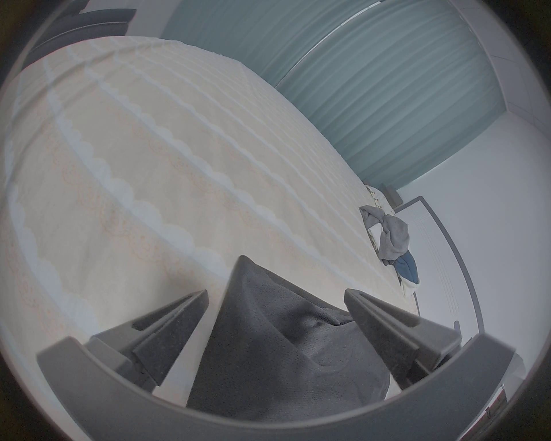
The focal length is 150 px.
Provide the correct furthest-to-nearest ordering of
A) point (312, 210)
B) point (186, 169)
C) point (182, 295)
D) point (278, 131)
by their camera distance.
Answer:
point (278, 131)
point (312, 210)
point (186, 169)
point (182, 295)

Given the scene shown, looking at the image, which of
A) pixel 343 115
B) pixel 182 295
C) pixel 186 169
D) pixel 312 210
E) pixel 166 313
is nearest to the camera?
pixel 166 313

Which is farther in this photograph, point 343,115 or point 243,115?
point 343,115

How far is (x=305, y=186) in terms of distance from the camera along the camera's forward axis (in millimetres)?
273

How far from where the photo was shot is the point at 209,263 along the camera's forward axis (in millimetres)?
102

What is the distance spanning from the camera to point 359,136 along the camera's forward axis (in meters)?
1.201

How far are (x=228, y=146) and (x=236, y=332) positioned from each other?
199mm

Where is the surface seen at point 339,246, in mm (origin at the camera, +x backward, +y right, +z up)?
(-255, 118, -47)

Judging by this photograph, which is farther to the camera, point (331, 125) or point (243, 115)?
point (331, 125)

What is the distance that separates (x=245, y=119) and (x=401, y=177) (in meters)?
1.890

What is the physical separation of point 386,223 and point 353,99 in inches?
48.49

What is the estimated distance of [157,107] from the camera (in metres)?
0.125

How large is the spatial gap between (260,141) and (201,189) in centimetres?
16.8

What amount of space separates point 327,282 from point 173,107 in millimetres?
310

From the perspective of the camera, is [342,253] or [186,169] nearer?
[186,169]

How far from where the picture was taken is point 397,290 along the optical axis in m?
0.470

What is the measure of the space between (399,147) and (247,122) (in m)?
1.679

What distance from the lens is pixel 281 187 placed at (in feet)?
0.707

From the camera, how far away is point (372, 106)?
3.188 ft

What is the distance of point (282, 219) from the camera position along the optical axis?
0.594 feet

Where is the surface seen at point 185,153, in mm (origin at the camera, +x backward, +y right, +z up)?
(-129, -90, 68)

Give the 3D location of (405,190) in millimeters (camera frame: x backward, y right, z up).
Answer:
(-1308, 1462, 338)

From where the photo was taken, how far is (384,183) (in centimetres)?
147.2
